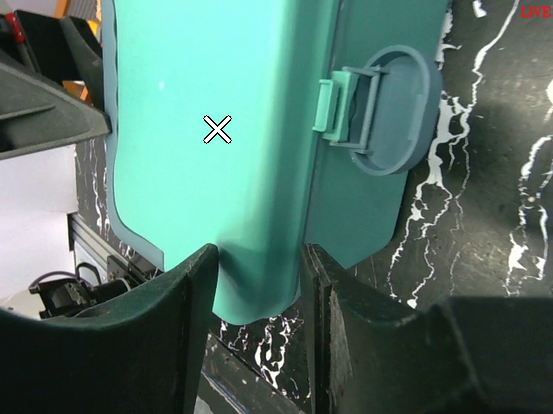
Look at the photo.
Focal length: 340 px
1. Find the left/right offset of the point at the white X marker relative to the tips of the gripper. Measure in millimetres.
17 to the left
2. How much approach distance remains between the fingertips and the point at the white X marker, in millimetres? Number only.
37
